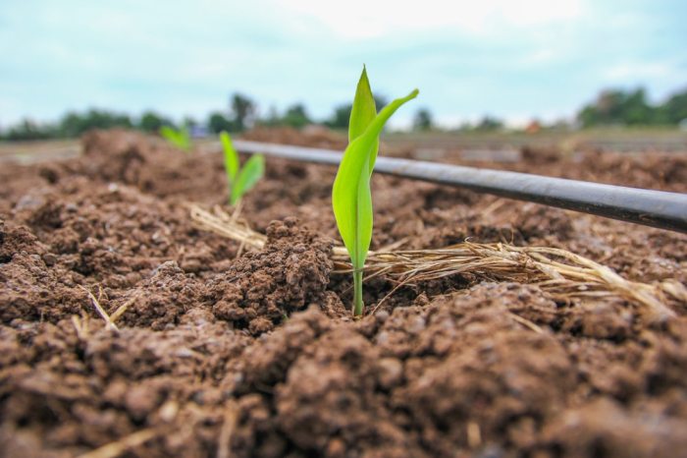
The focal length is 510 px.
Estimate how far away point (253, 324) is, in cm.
17.2
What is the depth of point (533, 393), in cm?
11.7
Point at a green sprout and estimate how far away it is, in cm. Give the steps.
Pixel: (359, 180)
Edge pixels: (353, 314), (363, 66)
Size in pixels = sqrt((363 - 353)**2 + (314 - 66)**2) = 248 px
Physical size ~ 8.5 cm
Distance = focal length * physical size / size in pixels = 510 * 8.5 / 248 = 17.5 cm
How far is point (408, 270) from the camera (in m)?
0.20
